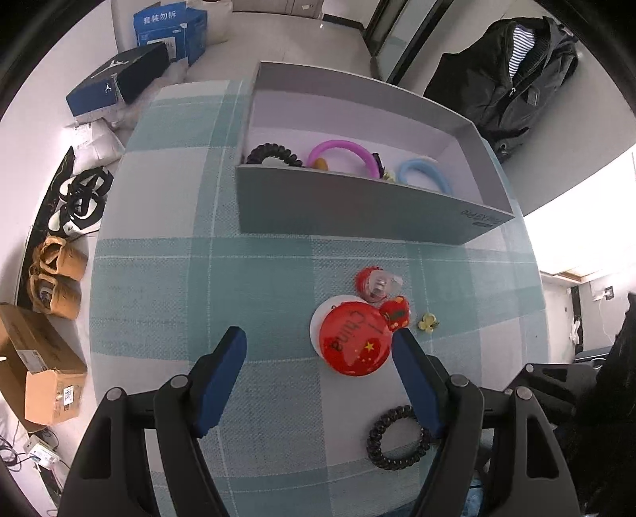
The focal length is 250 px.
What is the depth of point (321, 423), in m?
0.124
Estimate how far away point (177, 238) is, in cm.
13.0
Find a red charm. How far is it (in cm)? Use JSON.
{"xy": [354, 333], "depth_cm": 13.1}
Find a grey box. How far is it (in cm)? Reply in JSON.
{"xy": [301, 106], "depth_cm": 14.9}
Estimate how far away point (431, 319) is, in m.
0.154
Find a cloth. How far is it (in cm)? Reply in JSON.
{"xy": [177, 275], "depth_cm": 12.5}
